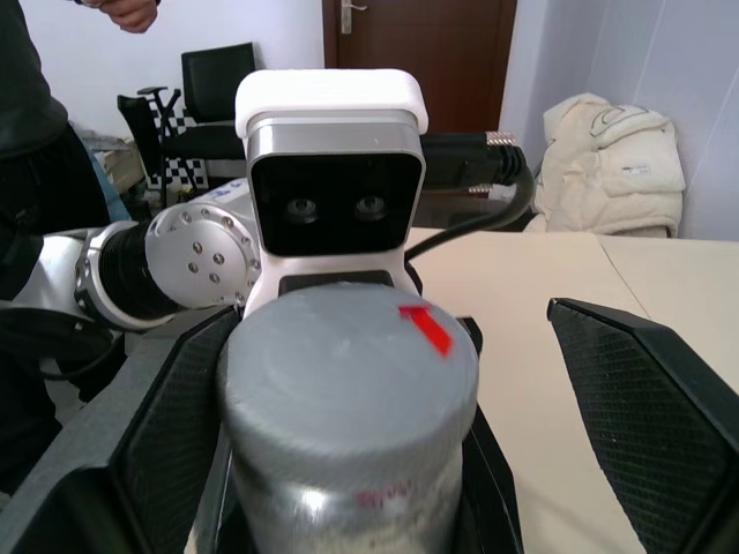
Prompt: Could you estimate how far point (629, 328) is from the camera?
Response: Point (629, 328) has a depth from the camera of 0.074 m.

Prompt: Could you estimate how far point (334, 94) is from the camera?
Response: Point (334, 94) has a depth from the camera of 0.109 m.

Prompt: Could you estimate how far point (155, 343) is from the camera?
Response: Point (155, 343) has a depth from the camera of 0.070 m.

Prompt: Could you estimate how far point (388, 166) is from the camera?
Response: Point (388, 166) has a depth from the camera of 0.108 m.

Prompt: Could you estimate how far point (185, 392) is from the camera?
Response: Point (185, 392) has a depth from the camera of 0.068 m.

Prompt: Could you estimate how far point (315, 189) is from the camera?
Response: Point (315, 189) has a depth from the camera of 0.111 m.

